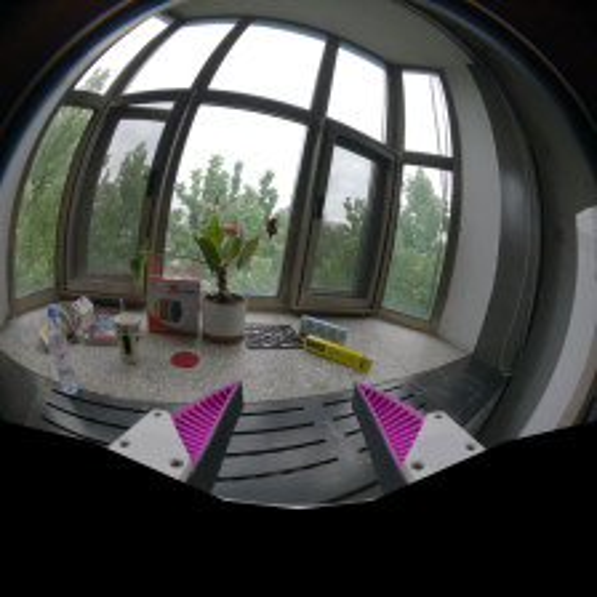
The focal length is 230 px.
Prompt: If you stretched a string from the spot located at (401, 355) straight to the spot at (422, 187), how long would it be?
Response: 1099 mm.

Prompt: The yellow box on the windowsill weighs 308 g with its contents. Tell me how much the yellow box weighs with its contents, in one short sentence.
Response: The yellow box weighs 308 g with its contents.

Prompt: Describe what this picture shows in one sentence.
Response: A gripper with two magenta ribbed fingers faces a speckled windowsill holding a potted plant, a bottle, a cup, boxes and other small items, with trees visible through the windows.

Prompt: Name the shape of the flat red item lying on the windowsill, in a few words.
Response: Round, like a disc

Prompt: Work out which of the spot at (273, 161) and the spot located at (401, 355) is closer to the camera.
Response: The spot located at (401, 355).

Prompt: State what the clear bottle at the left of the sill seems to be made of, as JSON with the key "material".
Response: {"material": "plastic"}

